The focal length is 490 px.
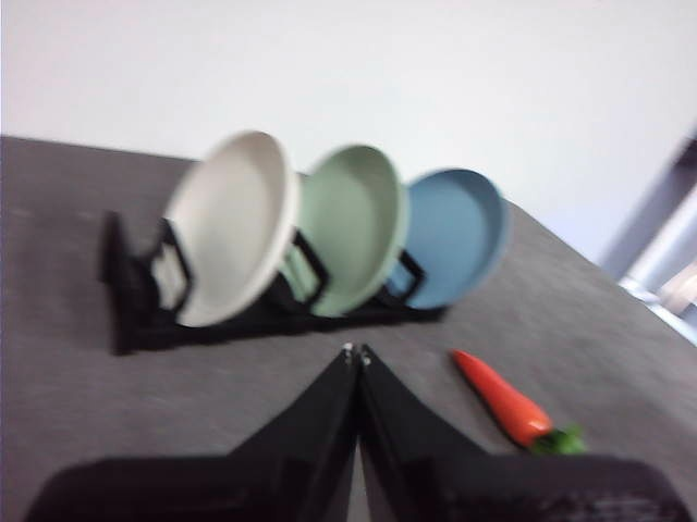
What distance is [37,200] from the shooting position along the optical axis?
600 millimetres

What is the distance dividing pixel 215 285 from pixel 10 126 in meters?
0.451

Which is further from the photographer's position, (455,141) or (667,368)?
(455,141)

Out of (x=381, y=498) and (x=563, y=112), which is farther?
(x=563, y=112)

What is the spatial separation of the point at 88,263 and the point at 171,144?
332 millimetres

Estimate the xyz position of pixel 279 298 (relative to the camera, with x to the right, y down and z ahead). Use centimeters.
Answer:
(-8.6, 4.1, 55.2)

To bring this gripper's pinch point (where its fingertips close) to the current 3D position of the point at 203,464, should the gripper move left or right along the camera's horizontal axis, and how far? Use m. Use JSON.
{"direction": "left", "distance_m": 0.017}

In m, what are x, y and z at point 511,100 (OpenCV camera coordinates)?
(0.329, -0.343, 1.056)

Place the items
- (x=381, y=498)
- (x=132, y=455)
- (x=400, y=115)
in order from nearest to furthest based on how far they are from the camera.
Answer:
1. (x=381, y=498)
2. (x=132, y=455)
3. (x=400, y=115)

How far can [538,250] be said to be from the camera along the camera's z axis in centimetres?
96.8

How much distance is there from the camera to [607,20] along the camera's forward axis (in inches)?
40.27

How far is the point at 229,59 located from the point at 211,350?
1.595 feet

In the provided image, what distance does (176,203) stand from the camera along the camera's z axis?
52.0cm

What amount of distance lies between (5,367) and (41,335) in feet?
0.143

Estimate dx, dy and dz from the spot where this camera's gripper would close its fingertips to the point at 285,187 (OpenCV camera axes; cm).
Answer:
(-6.0, -9.0, 28.5)

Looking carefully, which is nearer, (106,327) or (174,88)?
(106,327)

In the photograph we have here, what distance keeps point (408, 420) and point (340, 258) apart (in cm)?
49.2

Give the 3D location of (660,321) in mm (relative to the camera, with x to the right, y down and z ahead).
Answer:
(549, 108, 899)

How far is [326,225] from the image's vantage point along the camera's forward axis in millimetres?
606

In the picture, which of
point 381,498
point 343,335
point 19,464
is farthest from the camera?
point 343,335

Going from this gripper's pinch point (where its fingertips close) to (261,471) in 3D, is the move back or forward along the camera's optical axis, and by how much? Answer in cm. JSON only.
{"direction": "back", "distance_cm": 7.8}

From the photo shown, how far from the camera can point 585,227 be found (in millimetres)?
1527

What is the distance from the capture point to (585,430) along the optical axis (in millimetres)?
573

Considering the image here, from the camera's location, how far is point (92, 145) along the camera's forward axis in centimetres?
75.7

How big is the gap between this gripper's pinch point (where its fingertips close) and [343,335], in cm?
44.3

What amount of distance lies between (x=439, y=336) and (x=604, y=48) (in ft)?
2.740

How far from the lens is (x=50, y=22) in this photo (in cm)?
64.0
